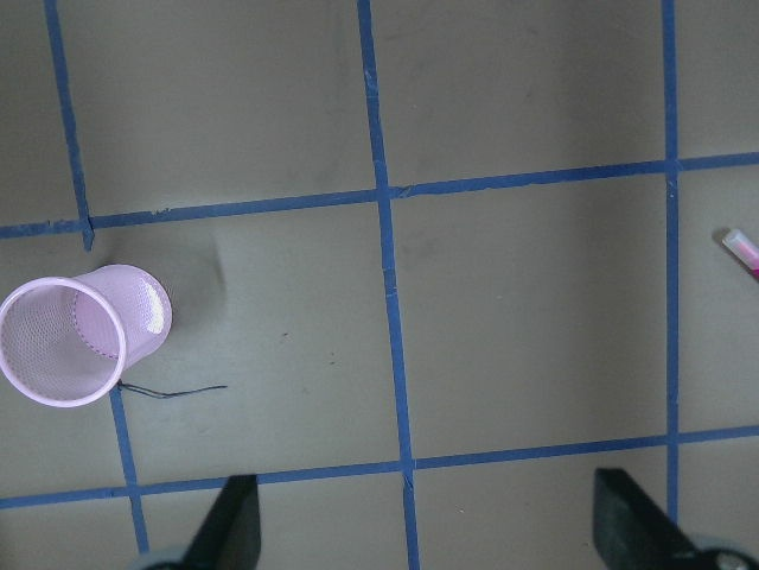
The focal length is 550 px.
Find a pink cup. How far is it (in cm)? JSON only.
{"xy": [72, 333], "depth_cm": 44.4}
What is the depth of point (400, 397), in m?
0.484
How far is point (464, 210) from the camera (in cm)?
45.8
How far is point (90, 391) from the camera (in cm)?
38.5
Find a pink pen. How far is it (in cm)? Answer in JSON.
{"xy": [737, 242], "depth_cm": 45.9}
